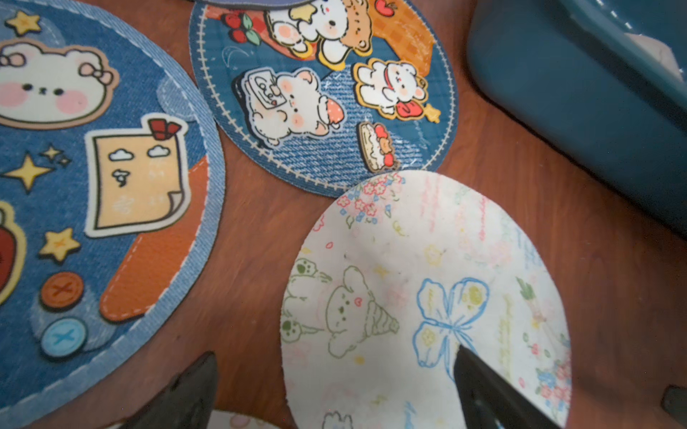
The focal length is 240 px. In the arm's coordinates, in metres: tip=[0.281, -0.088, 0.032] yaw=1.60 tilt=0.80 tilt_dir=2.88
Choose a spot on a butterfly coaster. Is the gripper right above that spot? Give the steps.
Butterfly coaster: pixel (427, 259)
Spot straight below the gripper: (326, 345)
Gap right in the picture ≈ 0.060 m
Gap up in the picture ≈ 0.039 m
Picture right, in the arm's axes = (cos(yaw), sin(yaw)) = (cos(1.60), sin(1.60)) = (-0.029, 1.000)
Picture up, in the arm's axes = (-sin(yaw), cos(yaw)) = (-1.000, -0.029)
Move = gap right · picture right + gap up · picture up = 0.060 · (-0.029, 1.000) + 0.039 · (-1.000, -0.029) = (-0.041, 0.059) m
New position = tip + move = (0.281, -0.088) + (-0.041, 0.059) = (0.240, -0.029) m
Distance to move = √((-0.041)² + 0.059²) = 0.072 m
Lined up (within 0.02 m)? 0.072 ≥ 0.02, so no
